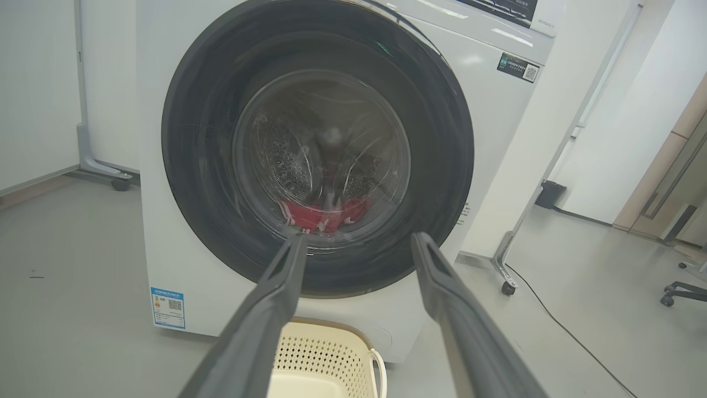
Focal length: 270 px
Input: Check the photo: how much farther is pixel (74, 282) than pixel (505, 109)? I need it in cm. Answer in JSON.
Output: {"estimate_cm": 15.2}
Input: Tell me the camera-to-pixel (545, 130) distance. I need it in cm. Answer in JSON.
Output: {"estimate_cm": 100.9}
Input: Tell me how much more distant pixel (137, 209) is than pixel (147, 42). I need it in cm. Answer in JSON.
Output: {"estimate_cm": 50.0}
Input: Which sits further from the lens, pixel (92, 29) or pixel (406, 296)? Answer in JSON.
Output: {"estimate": "pixel (92, 29)"}
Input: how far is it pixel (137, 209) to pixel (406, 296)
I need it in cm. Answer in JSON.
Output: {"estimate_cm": 88.1}
